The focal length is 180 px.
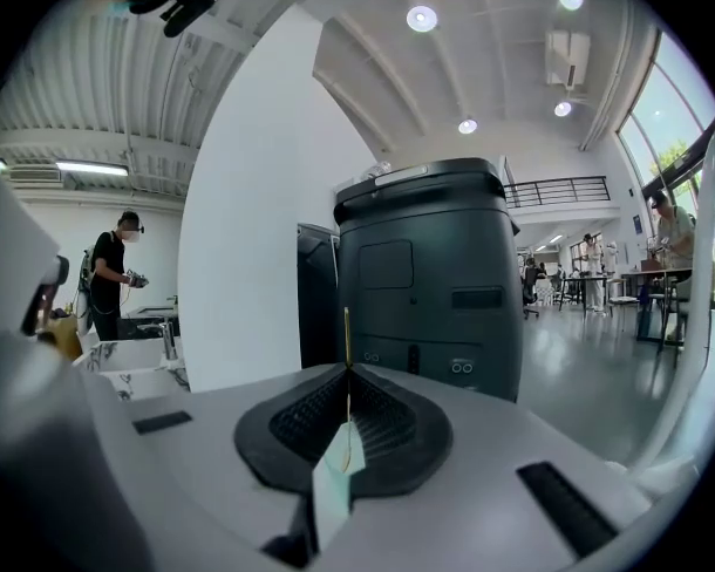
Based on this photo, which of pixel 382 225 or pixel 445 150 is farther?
pixel 445 150

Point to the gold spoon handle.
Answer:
[347,335]

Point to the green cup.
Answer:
[338,463]

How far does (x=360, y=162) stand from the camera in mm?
2210

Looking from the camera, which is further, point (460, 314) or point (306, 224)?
point (306, 224)

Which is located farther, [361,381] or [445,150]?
[445,150]

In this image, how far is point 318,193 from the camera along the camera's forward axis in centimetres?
164.9

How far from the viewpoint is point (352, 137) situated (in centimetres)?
209.9

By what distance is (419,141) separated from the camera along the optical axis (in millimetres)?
4165

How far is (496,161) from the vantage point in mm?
3405

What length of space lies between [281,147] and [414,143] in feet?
19.160

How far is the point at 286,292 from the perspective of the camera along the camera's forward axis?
373 millimetres

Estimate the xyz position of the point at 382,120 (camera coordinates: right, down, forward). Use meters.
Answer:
(0.726, -4.531, 3.687)

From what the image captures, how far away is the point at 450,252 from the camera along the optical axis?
1.258 ft

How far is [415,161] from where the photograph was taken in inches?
173.08

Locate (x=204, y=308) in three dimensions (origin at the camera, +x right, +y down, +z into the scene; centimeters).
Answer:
(-25.7, 4.1, 23.9)

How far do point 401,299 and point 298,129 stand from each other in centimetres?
55.2

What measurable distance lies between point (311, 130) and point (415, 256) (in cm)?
216.3

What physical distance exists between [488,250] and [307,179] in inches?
68.98
